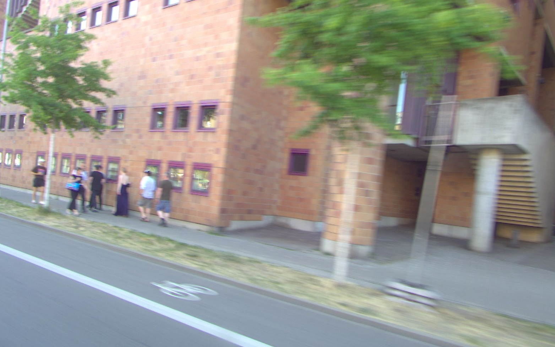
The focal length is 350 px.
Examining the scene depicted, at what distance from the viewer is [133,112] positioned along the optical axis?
13.4 meters

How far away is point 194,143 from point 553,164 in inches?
621

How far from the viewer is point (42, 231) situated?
29.3 feet

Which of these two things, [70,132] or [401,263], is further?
[70,132]

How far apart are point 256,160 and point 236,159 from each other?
114 cm

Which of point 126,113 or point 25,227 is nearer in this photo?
point 25,227

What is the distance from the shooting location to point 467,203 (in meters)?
15.1

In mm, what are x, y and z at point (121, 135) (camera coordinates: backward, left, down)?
(-13708, 6216, -1431)

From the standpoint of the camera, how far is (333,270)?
7.54 meters

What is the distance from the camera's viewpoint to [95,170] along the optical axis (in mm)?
12932

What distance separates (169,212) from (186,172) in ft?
4.61

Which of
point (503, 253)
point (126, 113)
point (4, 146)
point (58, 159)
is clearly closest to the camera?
point (503, 253)

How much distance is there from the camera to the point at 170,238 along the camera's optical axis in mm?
8894

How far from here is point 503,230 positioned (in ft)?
56.8

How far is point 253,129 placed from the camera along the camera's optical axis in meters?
12.3

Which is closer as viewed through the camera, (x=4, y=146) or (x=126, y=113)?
(x=126, y=113)

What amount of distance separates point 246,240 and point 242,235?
82 cm

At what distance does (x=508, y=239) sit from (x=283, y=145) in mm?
11518

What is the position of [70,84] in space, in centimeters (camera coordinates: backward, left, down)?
(-1096, 658, -272)

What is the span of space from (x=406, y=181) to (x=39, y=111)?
16084 mm

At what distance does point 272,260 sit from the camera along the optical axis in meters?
7.83

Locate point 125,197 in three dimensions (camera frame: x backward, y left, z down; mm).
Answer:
(-12492, 5544, 832)

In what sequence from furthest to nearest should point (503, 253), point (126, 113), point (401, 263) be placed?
point (126, 113), point (503, 253), point (401, 263)
